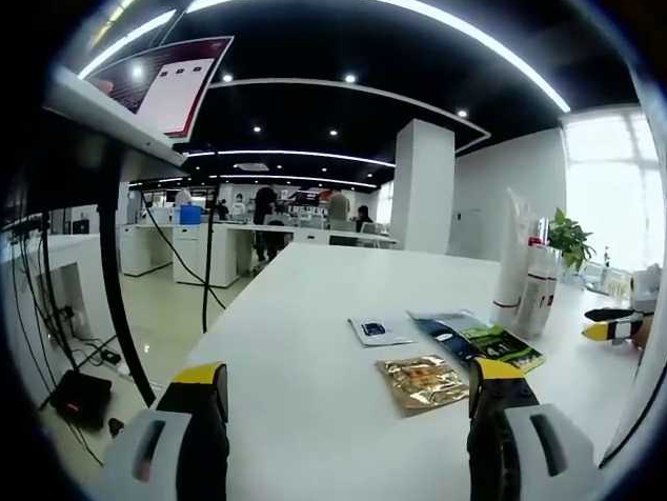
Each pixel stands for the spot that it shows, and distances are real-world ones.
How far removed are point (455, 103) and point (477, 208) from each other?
163.2cm

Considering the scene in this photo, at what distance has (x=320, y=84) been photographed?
85.76 inches

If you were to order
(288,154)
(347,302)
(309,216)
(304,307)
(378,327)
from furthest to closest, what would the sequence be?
(288,154)
(309,216)
(347,302)
(304,307)
(378,327)

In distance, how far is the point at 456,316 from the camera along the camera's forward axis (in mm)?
267

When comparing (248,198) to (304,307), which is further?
(248,198)

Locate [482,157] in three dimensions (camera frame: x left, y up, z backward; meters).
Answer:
(-2.345, 1.539, -2.746)

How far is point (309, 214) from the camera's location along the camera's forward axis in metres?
3.578

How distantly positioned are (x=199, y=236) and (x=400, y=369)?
2.603 m

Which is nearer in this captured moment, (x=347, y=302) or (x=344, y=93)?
(x=347, y=302)

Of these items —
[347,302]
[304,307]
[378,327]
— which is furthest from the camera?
[347,302]

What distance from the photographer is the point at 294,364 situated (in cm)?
15.2

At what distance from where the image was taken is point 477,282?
1.636ft

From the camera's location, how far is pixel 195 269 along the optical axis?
2235 millimetres

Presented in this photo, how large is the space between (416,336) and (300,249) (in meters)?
0.643

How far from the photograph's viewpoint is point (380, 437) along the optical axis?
0.085 metres

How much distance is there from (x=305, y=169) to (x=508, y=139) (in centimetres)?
403.7

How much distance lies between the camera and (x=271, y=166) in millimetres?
4703

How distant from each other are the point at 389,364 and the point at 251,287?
244 mm

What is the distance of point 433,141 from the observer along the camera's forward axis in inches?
101.85

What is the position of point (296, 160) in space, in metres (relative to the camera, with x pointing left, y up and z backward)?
(0.851, 2.023, -4.669)

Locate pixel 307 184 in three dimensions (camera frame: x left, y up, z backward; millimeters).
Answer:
(574, 1449, -4734)

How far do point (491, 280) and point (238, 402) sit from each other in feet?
2.269

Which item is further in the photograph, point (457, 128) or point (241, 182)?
point (241, 182)
